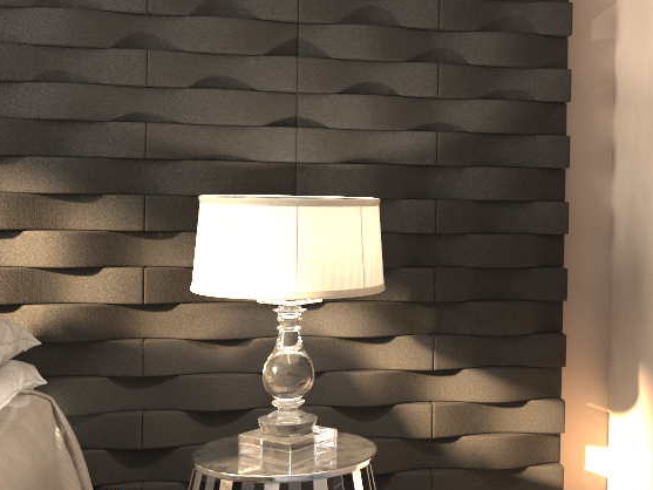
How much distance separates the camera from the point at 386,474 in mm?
3069

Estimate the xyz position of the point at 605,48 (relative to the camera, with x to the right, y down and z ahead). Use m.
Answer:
(0.85, -0.61, 3.07)

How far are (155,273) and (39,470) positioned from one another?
2.08 ft

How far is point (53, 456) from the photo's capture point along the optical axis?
106 inches

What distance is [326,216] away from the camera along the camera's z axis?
7.92 ft

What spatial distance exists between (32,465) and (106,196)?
0.78m

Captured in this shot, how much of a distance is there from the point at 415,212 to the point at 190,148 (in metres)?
0.65

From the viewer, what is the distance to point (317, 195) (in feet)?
9.90

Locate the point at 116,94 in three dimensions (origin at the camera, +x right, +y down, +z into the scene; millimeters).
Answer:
(-560, -415, 2979)

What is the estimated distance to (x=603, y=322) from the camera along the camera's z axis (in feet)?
10.3

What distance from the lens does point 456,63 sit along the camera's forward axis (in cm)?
301

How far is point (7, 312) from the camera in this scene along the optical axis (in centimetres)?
302

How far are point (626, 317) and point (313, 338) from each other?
0.91m

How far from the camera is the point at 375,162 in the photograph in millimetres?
3020

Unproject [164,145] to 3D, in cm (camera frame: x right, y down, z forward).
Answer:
(-43, -27, 297)

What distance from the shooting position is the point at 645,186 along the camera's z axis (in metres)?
2.77

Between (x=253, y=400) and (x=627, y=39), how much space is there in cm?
150

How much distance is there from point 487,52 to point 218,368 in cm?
119
